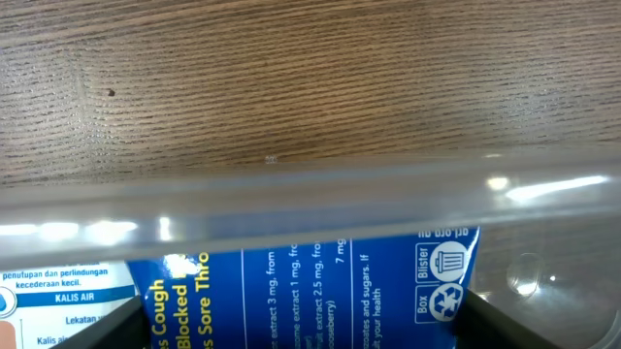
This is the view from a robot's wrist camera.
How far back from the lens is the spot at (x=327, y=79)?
4.9in
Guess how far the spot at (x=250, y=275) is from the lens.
2.7in
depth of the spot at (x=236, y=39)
4.7in
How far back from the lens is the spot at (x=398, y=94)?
5.1in
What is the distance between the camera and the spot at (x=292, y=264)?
2.7in
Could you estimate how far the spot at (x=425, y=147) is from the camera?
5.2in
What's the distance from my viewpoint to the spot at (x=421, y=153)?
5.2in
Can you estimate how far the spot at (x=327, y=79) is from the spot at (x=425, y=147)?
2.0in
